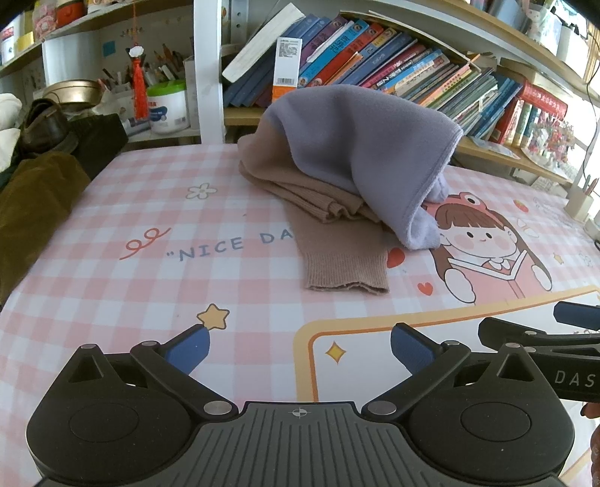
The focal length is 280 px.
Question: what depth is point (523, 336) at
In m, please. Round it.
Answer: about 0.08 metres

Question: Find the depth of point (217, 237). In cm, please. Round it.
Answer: about 27 centimetres

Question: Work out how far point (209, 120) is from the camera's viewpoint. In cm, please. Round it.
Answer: about 41 centimetres

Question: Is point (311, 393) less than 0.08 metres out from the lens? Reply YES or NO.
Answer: NO

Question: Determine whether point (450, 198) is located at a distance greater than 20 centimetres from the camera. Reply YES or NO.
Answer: YES

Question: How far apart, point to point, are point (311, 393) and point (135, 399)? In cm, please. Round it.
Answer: about 14 centimetres

